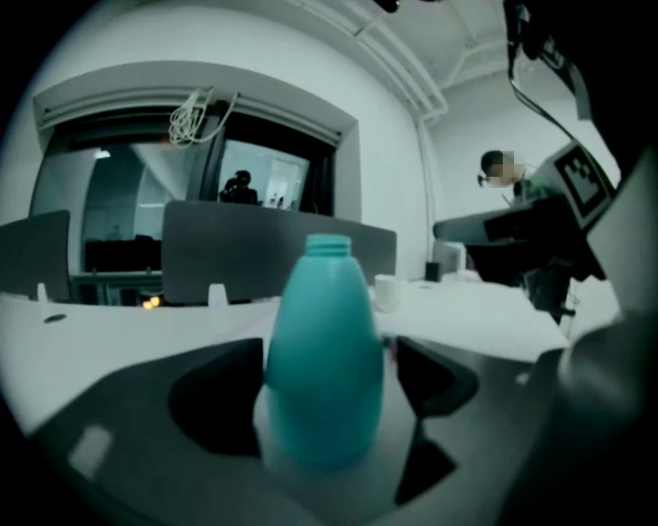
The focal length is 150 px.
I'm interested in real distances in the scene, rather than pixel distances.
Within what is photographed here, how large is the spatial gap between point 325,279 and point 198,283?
378 millimetres

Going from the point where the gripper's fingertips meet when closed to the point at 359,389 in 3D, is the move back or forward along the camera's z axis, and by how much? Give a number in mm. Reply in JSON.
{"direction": "back", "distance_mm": 57}

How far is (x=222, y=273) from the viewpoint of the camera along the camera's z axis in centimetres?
31.9

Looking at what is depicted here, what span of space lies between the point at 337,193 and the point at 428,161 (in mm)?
1314

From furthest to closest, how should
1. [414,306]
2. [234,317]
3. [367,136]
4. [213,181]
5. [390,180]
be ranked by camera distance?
[390,180] → [367,136] → [213,181] → [414,306] → [234,317]

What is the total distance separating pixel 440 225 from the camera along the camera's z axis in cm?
12.8

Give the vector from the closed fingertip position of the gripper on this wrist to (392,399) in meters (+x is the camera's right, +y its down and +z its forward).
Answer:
(0.050, 0.075, 0.003)

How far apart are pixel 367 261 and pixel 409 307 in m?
0.235

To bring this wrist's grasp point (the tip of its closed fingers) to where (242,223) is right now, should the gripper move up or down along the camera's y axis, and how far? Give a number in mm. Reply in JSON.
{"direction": "up", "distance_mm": 150}

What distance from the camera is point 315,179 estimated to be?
104.2 centimetres

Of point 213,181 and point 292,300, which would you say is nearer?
point 292,300

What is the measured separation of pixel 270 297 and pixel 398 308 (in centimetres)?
32.2

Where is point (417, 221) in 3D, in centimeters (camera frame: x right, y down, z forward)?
(78.7, -38.3, 126.5)

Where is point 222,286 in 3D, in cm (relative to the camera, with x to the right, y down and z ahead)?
(-25.2, 5.3, 31.8)

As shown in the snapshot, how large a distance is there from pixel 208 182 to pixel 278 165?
1.918 feet

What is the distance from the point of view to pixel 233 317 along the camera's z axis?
0.899 feet

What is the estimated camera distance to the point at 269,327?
0.257 m

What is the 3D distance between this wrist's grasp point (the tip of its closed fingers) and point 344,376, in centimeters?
5.8

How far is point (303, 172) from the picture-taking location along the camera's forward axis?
1.124 m

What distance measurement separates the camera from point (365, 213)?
2.621 ft

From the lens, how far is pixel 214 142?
54.4 cm

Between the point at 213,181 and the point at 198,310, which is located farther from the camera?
the point at 213,181

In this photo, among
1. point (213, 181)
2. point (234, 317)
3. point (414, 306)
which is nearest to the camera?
point (234, 317)

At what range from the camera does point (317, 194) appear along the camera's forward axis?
1.053 metres

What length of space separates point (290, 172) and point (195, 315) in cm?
115.9

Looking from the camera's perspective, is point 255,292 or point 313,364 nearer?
point 313,364

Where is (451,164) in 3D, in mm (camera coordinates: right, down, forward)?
(1403, -1148, 1340)
